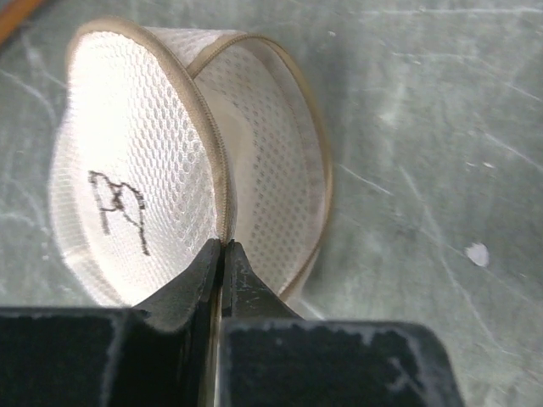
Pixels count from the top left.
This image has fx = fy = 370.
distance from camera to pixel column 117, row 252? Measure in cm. 20.2
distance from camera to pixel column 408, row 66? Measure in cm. 19.8
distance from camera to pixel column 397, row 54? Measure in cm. 20.0
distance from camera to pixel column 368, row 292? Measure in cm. 20.0
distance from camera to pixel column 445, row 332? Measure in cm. 18.7
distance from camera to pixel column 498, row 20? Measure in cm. 18.5
